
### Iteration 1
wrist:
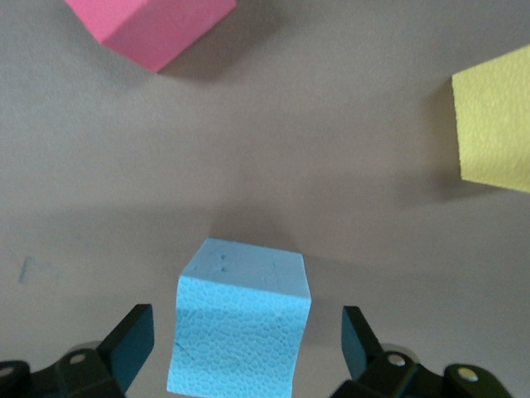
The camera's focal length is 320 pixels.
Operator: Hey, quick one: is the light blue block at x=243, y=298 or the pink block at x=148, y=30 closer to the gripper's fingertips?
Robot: the light blue block

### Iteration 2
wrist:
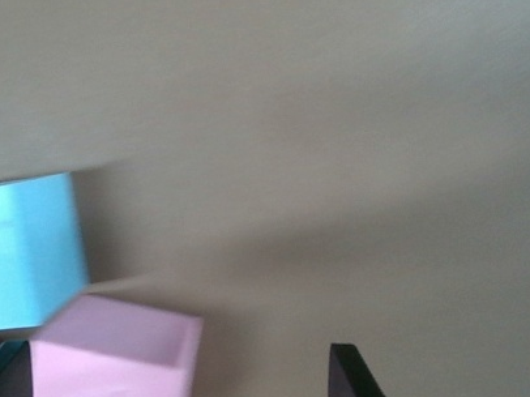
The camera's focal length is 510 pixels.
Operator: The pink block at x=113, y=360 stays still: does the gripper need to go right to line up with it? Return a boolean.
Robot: false
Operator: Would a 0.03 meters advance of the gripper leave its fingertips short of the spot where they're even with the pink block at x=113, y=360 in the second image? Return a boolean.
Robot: true
